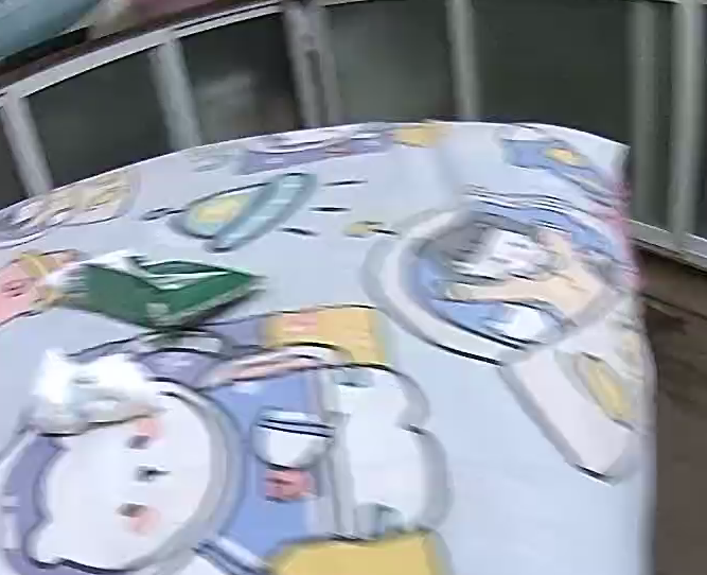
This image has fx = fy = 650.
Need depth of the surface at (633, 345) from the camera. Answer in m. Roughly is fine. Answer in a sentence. The surface at (633, 345) is at a depth of 0.41 m.
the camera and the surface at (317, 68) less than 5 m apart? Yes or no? Yes.
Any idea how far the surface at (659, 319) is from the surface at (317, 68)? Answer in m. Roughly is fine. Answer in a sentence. The distance separating the surface at (659, 319) and the surface at (317, 68) is roughly 1.28 m.
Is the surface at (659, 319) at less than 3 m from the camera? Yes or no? Yes.
